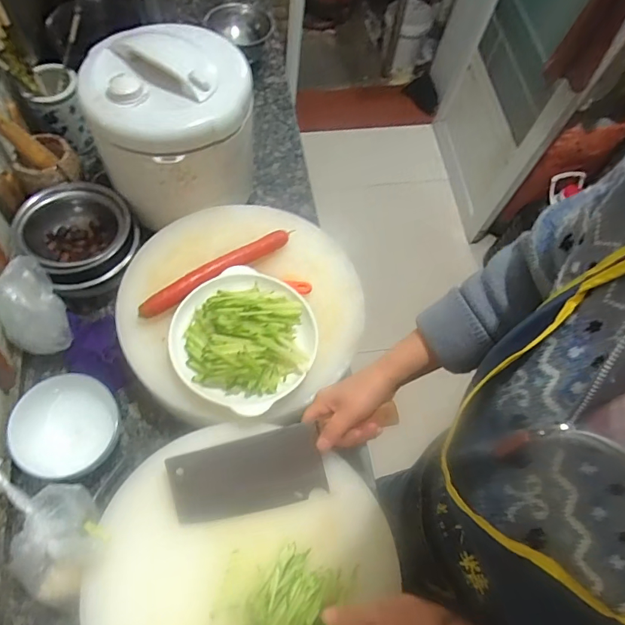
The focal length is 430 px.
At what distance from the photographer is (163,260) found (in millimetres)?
656

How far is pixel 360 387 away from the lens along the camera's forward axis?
51.4 centimetres

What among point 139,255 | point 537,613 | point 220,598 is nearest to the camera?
point 537,613

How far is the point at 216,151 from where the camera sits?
664mm

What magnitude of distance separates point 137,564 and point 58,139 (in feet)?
2.299

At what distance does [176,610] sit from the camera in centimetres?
43.6

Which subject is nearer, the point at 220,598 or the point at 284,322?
the point at 220,598

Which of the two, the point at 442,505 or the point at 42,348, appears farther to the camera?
the point at 42,348

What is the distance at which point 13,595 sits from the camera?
1.600ft

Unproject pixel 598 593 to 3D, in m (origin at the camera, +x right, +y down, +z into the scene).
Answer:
(0.152, 0.151, 0.224)

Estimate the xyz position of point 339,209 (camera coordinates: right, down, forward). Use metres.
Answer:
(0.111, -0.466, 2.113)

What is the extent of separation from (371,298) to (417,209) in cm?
46.6

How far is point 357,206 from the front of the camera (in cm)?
212.9

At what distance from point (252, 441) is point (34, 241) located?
0.535 m

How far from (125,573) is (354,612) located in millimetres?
263

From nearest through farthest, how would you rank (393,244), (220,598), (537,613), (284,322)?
1. (537,613)
2. (220,598)
3. (284,322)
4. (393,244)

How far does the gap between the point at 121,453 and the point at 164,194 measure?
415 millimetres

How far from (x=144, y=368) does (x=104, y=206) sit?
33.7cm

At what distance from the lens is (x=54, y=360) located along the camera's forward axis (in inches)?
26.07

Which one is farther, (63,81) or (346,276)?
(63,81)

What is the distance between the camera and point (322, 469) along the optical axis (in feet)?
1.715

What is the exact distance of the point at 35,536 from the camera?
452mm

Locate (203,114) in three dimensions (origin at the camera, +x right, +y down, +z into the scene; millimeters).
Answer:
(-161, -277, 640)
